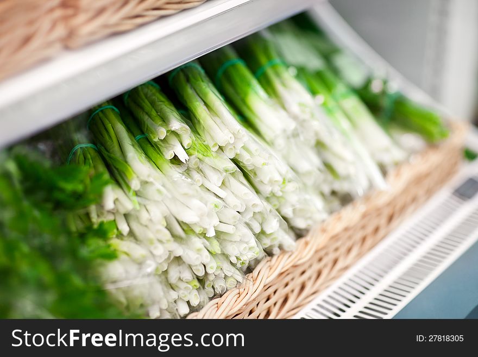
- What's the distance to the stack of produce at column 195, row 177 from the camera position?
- Roughly 77.1 cm from the viewpoint.
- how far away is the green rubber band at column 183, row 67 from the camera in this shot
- Looks like 83.3 cm.
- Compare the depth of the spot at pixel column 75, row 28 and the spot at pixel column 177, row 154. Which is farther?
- The spot at pixel column 177, row 154 is the more distant one.
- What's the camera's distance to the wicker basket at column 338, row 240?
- Around 87.3 cm.
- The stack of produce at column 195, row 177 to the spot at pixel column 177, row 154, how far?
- Roughly 3.3 cm.
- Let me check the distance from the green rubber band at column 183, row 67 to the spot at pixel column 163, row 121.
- It's about 9.6 cm.
